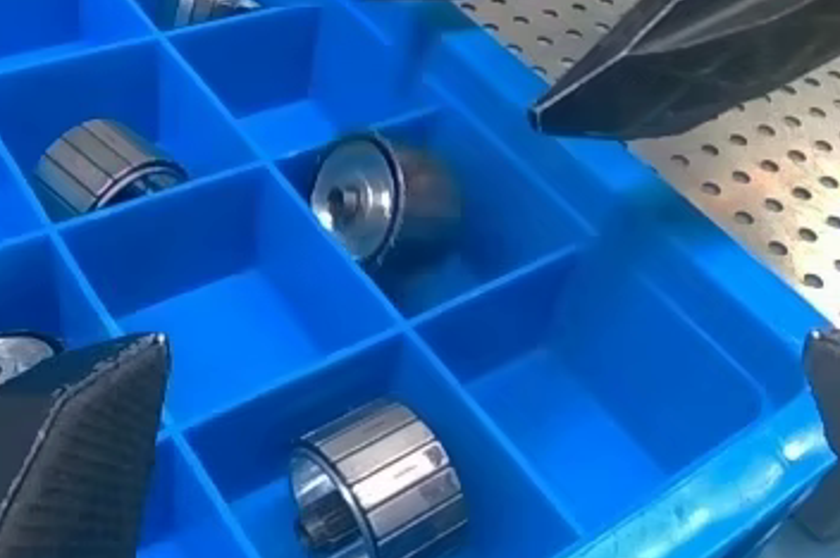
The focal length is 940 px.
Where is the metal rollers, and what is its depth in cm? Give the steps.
Pixel: (378, 504)
Opposite edges: (312, 551), (434, 434)
Span in pixels = √((434 − 312)² + (551 − 434)²) = 169 px
Physical span ≈ 3.4 cm
Distance = focal length × physical span / span in pixels = 940 × 3.4 / 169 = 18.9 cm
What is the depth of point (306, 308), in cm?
22.8
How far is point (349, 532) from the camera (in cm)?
18.6
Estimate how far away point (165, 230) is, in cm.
21.9
